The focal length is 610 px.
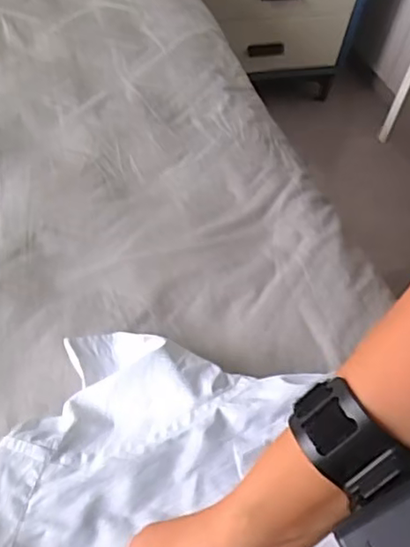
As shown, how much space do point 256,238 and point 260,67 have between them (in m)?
1.08

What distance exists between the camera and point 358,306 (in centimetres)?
68.4

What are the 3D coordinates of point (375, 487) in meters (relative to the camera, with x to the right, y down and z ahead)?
(0.075, 0.095, 0.279)

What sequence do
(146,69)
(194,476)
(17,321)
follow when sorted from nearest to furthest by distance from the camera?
(194,476) < (17,321) < (146,69)

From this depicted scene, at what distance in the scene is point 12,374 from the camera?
595 mm

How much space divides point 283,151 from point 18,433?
541 mm

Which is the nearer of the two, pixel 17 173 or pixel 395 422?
pixel 395 422

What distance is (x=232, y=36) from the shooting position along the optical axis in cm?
158.8

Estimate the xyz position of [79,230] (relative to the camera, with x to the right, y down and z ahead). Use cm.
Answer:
(-15.1, -5.2, 72.5)

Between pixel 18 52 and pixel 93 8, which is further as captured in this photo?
pixel 93 8

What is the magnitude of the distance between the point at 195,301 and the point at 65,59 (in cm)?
53.4

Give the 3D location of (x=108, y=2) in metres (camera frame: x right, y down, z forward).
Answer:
(-0.180, -0.502, 1.101)

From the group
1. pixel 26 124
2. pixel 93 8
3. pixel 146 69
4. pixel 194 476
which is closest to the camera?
pixel 194 476

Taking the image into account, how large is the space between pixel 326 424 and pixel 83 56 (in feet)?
2.84

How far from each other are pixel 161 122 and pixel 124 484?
560mm

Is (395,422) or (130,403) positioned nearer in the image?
(395,422)

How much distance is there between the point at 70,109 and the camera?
88.4cm

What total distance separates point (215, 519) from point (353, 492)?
72 mm

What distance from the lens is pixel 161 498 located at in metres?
0.47

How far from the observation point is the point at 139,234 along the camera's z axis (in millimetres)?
732

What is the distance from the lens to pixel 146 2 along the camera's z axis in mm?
1096

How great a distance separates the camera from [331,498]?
0.30m

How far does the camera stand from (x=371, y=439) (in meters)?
0.28
